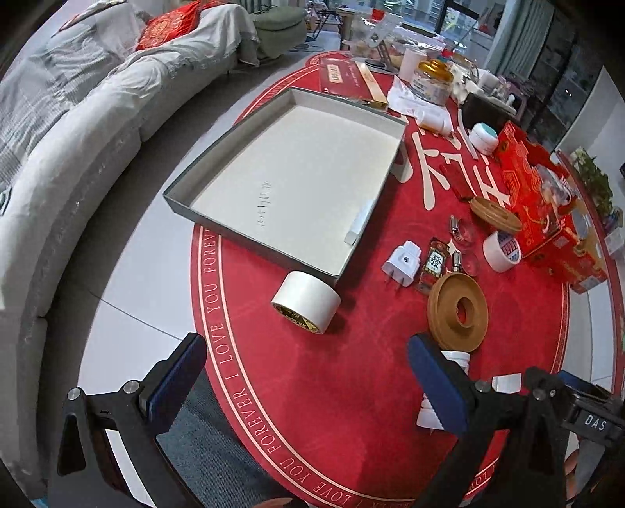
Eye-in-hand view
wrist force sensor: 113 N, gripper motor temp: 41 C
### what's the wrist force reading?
113 N

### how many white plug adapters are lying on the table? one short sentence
There is one white plug adapter on the table.

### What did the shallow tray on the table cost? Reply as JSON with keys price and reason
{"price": null, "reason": "can't tell the price from a photo"}

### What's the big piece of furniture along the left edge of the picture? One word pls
Sofa

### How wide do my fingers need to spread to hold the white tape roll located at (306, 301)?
4.5 centimetres

